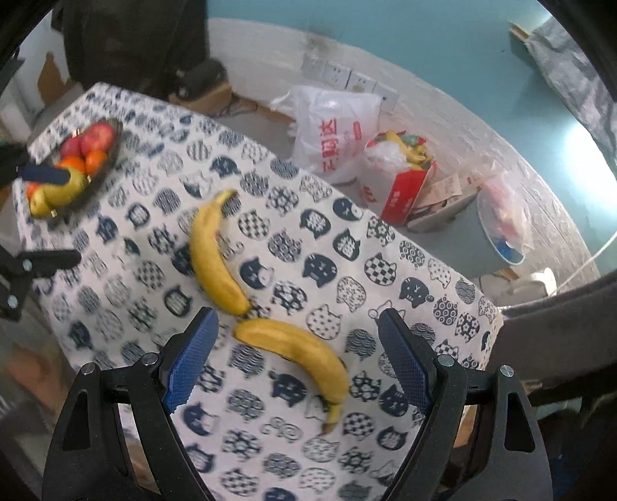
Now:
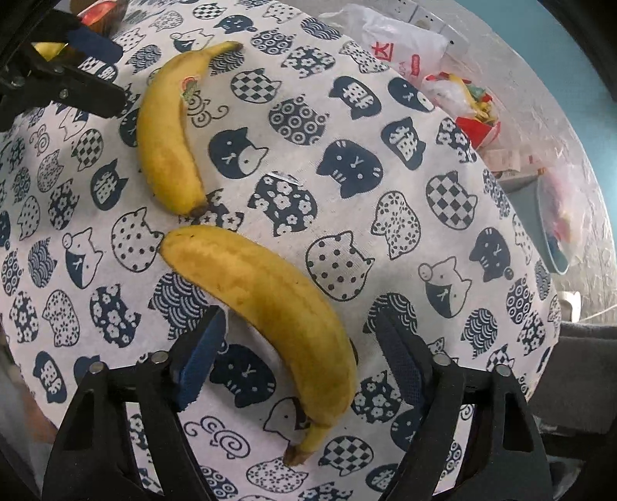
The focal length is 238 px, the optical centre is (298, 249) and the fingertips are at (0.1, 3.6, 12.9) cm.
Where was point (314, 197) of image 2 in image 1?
[303, 290]
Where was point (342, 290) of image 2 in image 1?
[328, 334]
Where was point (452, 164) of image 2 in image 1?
[378, 249]
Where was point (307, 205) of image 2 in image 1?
[301, 296]
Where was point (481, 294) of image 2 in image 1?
[413, 315]
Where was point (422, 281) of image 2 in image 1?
[372, 318]
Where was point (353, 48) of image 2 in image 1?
[307, 183]
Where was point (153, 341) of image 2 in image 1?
[236, 383]
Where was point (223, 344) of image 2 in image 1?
[275, 375]
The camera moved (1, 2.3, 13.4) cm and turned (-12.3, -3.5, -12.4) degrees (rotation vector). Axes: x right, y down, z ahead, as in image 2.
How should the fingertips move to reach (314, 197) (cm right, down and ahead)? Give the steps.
Match in image 1: (303, 290)
Lens distortion: small
Without the rotation = (303, 290) rotated by (12.3, 3.5, 12.4) degrees = (314, 241)
Disparity in y = 241 − 197 = 44 px
Pixels from centre = 241 − 249 = -8 px
Depth = (focal length × move down − pixels from centre × move ahead) ÷ disparity = (238 × 2.3 − (-8) × 13.4) ÷ 44 = (547.4 − (-107.2)) ÷ 44 = 654.6 ÷ 44 = 14.9 cm
Right of the camera = (x − centre x) × depth ÷ focal length = (314 − 298) × 14.9 ÷ 238 = 1.0 cm
Down from the camera = (y − centre y) × depth ÷ focal length = (197 − 249) × 14.9 ÷ 238 = -3.3 cm
Offset = (right, down, depth) − fingertips = (1.0, -3.3, 14.9) − (0.1, 3.6, 12.9) = (0.9, -6.9, 2.0) cm
Would the fingertips close on that exact spot? no
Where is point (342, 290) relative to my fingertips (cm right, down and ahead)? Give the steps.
Match in image 1: (328, 334)
Lens distortion: too large to triangulate
Estimated depth ≈ 13.6 cm
Right of the camera = (x − centre x) × depth ÷ focal length = (342 − 298) × 13.6 ÷ 238 = 2.5 cm
Down from the camera = (y − centre y) × depth ÷ focal length = (290 − 249) × 13.6 ÷ 238 = 2.3 cm
Offset = (right, down, depth) − fingertips = (2.5, 2.3, 13.6) − (0.1, 3.6, 12.9) = (2.4, -1.3, 0.7) cm
Would the fingertips close on that exact spot? maybe
